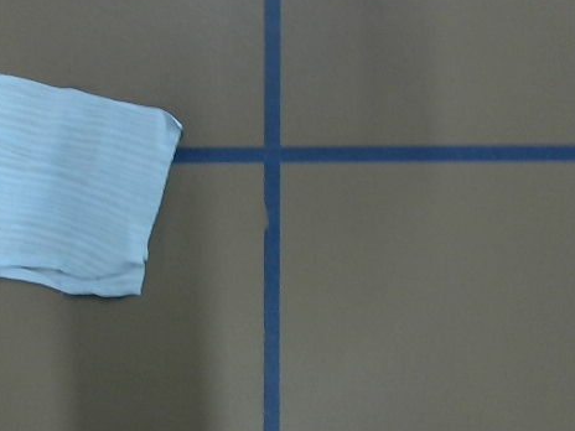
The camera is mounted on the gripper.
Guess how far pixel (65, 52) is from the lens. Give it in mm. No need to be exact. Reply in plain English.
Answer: Seen from the camera, pixel (65, 52) lies at a depth of 351 mm.
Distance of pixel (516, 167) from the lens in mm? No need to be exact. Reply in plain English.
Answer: The scene depth at pixel (516, 167) is 356 mm.
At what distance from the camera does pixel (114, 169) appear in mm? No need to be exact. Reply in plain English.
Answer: The camera is separated from pixel (114, 169) by 347 mm.
